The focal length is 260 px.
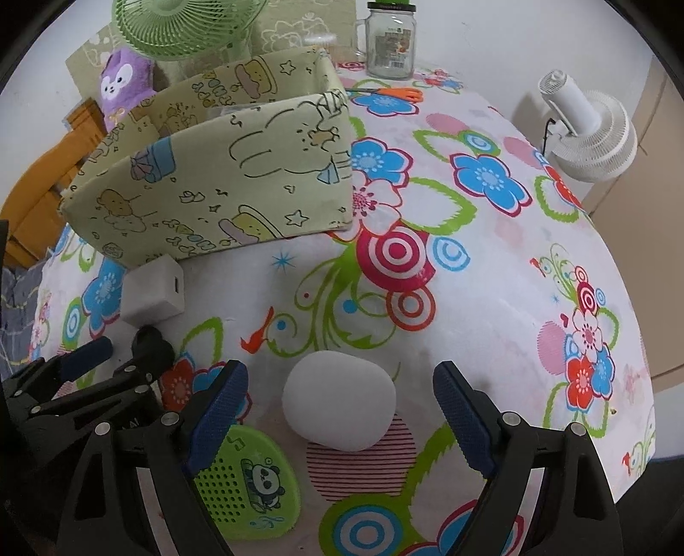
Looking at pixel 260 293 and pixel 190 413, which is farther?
pixel 260 293

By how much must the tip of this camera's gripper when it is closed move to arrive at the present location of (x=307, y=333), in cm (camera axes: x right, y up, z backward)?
(-2.0, 1.3, -1.9)

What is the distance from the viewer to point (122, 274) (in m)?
0.180

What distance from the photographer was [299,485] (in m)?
0.112

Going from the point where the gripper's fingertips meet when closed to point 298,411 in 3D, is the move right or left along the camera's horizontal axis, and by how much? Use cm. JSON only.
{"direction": "left", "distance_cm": 2.1}

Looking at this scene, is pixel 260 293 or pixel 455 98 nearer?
pixel 260 293

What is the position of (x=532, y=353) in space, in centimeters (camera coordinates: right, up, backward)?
(12.2, -3.8, -13.1)

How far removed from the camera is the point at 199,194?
120 mm

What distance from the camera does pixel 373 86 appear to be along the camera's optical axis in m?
0.296

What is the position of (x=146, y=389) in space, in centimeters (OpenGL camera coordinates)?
(-8.3, -4.2, -8.5)

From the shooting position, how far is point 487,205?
18.2cm

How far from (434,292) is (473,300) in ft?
0.086

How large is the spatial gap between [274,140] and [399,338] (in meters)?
0.121

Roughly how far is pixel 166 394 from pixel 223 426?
0.092 meters

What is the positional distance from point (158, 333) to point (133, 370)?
5.4cm

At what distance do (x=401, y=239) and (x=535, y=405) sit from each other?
0.467ft

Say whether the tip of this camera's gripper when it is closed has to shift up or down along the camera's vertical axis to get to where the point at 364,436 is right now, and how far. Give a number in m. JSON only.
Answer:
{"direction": "down", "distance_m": 0.030}

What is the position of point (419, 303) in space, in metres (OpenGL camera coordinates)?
(0.047, -0.006, -0.152)

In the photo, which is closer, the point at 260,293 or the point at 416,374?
the point at 416,374

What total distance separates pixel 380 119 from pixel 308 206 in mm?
185

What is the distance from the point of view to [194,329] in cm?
15.4

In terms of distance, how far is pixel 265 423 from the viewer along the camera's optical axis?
12.8cm

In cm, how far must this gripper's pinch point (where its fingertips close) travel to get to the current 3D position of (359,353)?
1.6

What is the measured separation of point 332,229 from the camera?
0.556 feet

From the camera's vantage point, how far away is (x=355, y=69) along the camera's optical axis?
1.118 ft

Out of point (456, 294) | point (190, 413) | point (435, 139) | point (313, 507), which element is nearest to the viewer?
point (190, 413)

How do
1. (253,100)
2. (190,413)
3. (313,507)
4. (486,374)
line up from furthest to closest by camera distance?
(253,100)
(486,374)
(313,507)
(190,413)
